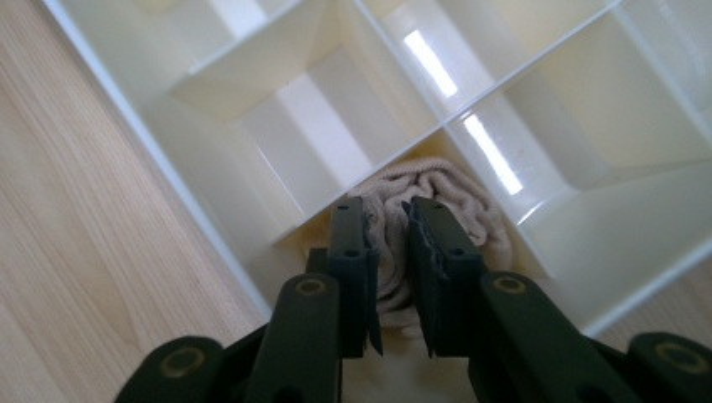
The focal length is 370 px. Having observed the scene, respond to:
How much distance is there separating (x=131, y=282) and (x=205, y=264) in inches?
1.34

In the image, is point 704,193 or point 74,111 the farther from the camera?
point 74,111

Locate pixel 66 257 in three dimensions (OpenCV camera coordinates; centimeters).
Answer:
(-12.8, 2.5, 16.1)

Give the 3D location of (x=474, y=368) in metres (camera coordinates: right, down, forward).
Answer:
(0.025, 0.034, 0.075)

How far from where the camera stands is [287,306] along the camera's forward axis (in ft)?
0.210

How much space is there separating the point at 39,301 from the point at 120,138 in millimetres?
81

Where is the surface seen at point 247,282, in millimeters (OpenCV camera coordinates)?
(-24, 18, 80)

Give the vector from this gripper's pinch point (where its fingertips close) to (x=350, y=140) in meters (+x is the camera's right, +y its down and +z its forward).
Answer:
(-0.011, -0.035, 0.045)

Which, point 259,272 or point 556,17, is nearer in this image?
point 259,272

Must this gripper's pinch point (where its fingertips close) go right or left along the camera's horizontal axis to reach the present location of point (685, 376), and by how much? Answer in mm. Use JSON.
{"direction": "right", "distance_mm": 37}

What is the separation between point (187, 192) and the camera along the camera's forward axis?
8.2 cm

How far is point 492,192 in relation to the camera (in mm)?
156

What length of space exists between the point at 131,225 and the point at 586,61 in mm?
195

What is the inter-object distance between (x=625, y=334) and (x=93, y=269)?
236 mm

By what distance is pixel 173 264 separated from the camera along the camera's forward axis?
0.161m

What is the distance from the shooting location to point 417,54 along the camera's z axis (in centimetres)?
15.6

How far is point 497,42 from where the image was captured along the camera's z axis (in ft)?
0.511

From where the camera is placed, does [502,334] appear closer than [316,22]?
Yes

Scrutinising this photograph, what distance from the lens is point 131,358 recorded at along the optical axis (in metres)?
0.160

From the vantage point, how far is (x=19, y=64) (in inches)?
6.41

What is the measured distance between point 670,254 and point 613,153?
7.5cm

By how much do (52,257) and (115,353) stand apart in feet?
0.167

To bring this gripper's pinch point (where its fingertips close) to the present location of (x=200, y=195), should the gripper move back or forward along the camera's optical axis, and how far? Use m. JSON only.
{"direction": "back", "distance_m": 0.026}

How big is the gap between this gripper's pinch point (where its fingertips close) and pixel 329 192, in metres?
0.051

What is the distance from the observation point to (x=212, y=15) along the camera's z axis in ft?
0.523

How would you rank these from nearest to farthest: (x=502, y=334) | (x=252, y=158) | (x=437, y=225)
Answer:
(x=502, y=334)
(x=437, y=225)
(x=252, y=158)

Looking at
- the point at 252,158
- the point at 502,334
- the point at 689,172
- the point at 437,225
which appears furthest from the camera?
the point at 252,158
